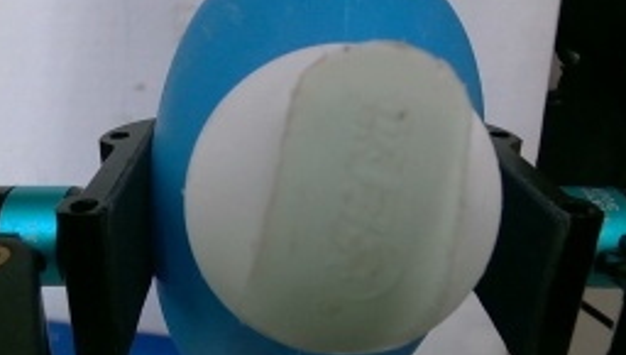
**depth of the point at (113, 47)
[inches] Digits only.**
14

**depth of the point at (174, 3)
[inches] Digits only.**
14

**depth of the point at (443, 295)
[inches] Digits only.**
3

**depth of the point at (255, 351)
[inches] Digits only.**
3

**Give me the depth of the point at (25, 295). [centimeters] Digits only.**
6

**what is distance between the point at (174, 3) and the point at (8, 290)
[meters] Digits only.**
0.33

